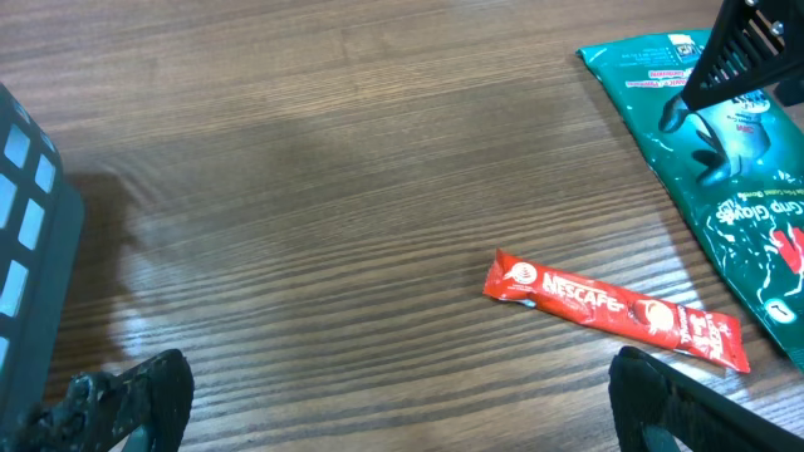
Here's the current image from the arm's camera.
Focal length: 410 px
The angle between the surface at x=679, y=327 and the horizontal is 5°.
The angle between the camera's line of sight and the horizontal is 61°.
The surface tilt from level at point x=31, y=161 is 85°.
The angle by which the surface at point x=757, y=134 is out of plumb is 84°.
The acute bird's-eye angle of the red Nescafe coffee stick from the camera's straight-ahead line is 75°.
